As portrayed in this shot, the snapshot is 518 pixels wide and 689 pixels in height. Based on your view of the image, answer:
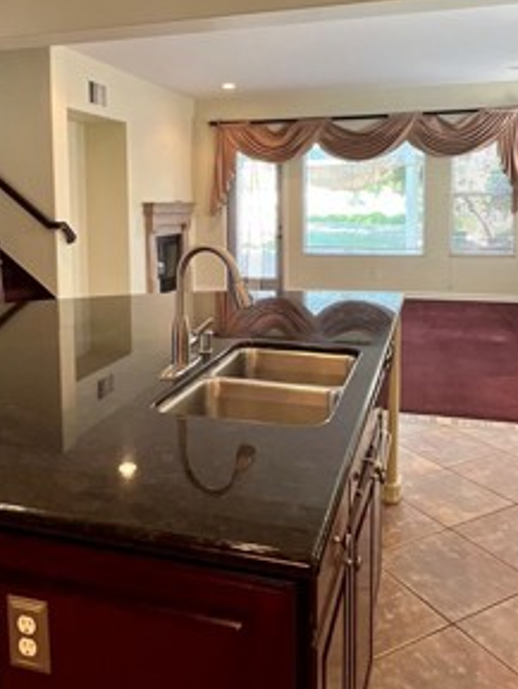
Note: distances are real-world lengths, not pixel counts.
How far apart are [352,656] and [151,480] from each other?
66cm

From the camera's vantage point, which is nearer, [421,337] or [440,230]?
[421,337]

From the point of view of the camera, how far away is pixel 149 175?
274 inches

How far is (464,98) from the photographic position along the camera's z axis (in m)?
7.38

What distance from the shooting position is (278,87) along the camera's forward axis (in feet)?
24.3

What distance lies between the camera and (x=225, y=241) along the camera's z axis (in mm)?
8530

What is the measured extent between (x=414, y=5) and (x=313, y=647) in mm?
3393

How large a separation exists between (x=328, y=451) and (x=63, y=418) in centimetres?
57

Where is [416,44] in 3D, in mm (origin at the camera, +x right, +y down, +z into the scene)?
(1457, -2800, 5399)

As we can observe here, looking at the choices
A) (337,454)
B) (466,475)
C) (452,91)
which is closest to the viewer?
(337,454)

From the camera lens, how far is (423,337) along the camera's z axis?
616 centimetres

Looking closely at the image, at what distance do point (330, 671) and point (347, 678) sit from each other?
26 centimetres

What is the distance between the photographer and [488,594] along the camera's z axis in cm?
232

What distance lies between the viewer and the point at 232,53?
18.5 feet

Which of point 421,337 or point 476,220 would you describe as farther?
point 476,220

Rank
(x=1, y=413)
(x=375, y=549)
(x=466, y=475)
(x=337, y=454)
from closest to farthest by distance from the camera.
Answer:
(x=337, y=454)
(x=1, y=413)
(x=375, y=549)
(x=466, y=475)

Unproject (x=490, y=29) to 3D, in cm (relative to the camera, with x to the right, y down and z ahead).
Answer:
(197, -269, 495)

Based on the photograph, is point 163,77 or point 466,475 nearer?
point 466,475

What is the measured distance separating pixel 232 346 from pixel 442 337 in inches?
183

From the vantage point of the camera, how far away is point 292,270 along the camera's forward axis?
8560 mm

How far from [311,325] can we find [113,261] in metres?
4.75

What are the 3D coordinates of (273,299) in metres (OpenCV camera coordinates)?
(0.06, -0.22, 2.70)

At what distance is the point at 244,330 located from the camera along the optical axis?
7.02 ft
